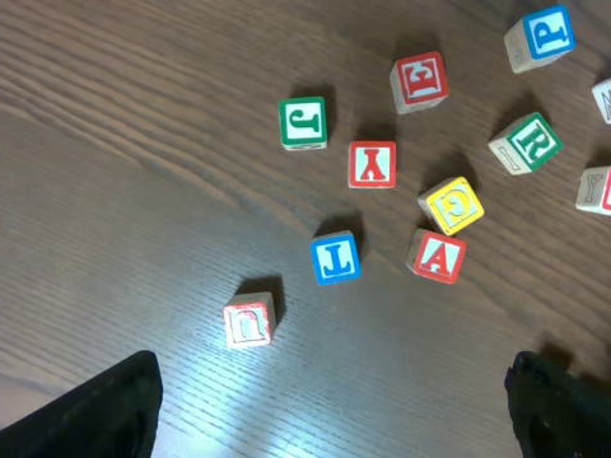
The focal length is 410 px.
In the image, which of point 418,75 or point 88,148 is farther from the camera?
point 88,148

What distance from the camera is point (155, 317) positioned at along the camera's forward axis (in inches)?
12.58

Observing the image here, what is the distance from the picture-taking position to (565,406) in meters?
0.070

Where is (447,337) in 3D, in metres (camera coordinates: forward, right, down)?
(0.308, 0.108, 0.083)

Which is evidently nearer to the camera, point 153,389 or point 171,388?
point 153,389

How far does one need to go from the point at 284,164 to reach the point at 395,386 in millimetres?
188

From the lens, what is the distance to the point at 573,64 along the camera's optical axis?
0.941ft

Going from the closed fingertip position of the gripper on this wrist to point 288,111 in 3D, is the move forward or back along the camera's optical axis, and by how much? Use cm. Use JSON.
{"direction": "forward", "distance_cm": 17.7}

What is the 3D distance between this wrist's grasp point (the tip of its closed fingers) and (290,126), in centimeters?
20.5

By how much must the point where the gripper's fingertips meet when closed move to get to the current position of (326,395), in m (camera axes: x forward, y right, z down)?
(0.222, 0.011, 0.094)

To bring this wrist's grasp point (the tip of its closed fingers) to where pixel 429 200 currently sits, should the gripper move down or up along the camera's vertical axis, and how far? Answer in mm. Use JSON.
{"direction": "up", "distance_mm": 53}

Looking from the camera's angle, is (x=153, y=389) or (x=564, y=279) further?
(x=564, y=279)

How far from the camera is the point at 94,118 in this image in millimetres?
311

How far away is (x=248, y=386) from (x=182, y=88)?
0.228m

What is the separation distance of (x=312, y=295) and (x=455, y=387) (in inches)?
5.16

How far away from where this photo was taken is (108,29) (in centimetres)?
30.5

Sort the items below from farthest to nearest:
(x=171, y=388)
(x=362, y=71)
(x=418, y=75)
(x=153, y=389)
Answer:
1. (x=171, y=388)
2. (x=362, y=71)
3. (x=418, y=75)
4. (x=153, y=389)

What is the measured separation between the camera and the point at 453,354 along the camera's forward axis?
30.9 cm

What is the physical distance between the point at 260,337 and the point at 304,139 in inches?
5.40

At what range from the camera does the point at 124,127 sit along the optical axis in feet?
1.016

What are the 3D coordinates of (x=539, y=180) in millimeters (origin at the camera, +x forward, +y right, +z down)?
(295, 173, -36)

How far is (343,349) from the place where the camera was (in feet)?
1.029

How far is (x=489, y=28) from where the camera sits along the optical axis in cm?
28.9

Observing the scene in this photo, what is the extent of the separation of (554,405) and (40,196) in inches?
13.72

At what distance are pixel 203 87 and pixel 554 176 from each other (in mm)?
266

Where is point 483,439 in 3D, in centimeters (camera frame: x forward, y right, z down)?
(31.3, 13.9, 16.5)

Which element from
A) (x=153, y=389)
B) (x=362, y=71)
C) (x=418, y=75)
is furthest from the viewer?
(x=362, y=71)
